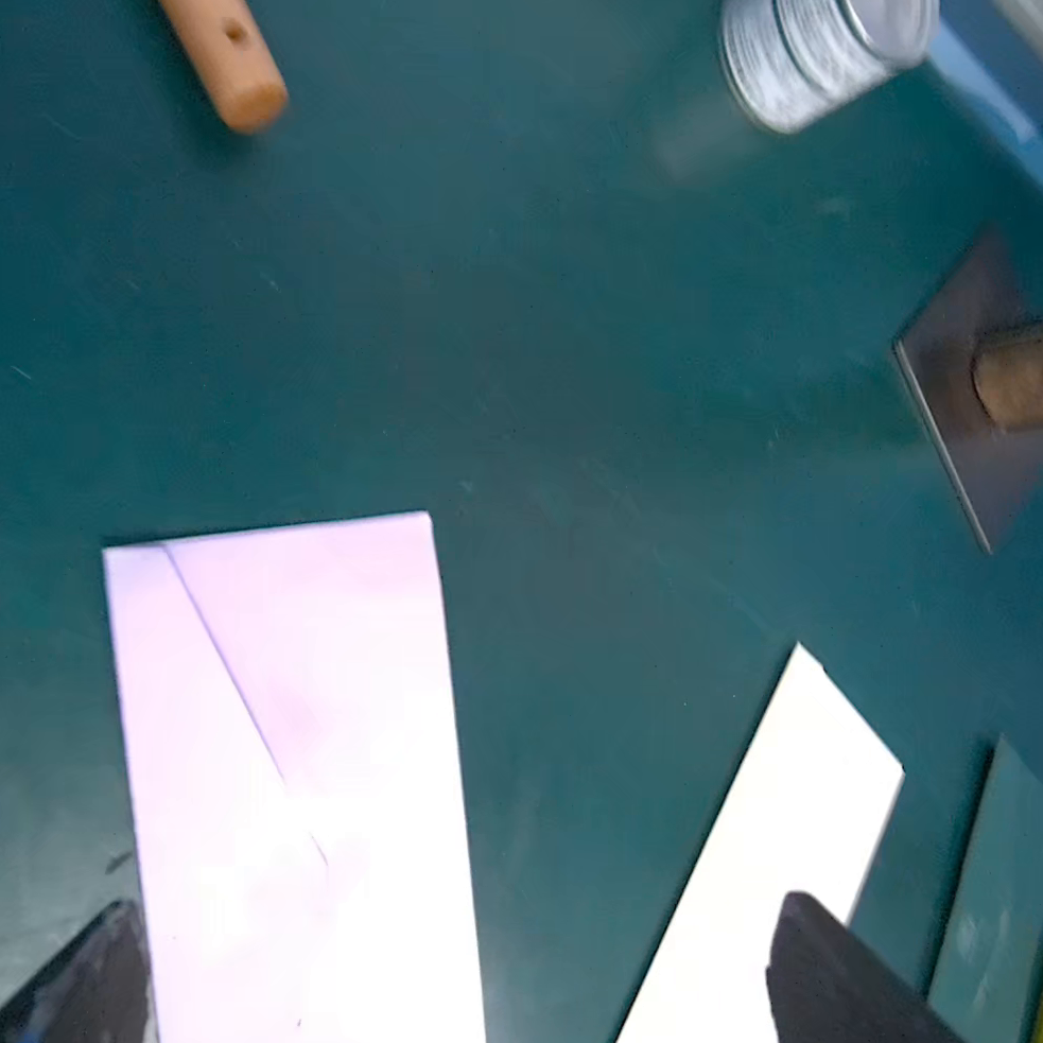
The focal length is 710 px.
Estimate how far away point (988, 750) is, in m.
0.430
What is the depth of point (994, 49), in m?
0.443
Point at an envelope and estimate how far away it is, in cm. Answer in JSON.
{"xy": [277, 632], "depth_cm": 23.8}
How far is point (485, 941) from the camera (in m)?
0.268
